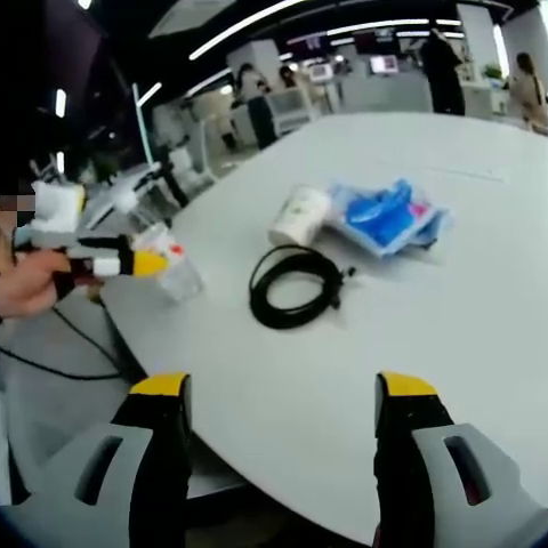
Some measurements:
How much distance separates the camera from the white paper cup? Use m. Answer: 0.296 meters
What's the minimum gripper opening that fits around the white paper cup? Use m. Answer: 0.055 meters
Estimate the camera's range to the blue plastic bag. Use m. Answer: 0.277 meters
